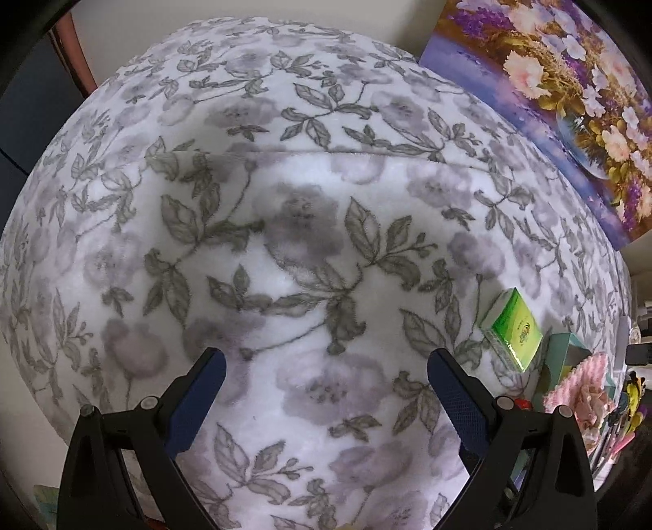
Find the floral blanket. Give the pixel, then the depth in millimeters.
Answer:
[285,203], 181 millimeters

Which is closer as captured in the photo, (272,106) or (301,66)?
(272,106)

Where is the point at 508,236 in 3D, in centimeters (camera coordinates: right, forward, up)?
(18.9, 20.4, 4.5)

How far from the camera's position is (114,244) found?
0.157 metres

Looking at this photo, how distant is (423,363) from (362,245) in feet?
0.327

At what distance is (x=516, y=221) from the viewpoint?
0.688ft

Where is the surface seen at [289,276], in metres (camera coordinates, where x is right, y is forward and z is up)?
(-0.025, 0.171, 0.003)

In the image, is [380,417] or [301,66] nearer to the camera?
[380,417]

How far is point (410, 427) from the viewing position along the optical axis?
0.520ft

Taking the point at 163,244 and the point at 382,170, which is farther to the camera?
the point at 382,170

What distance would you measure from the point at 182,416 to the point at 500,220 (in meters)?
0.288

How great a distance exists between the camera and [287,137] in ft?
0.640

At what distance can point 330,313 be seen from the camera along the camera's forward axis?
0.555ft

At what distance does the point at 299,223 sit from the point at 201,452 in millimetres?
189

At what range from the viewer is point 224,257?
167 millimetres

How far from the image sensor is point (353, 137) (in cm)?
20.3

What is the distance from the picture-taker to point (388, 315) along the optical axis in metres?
0.174
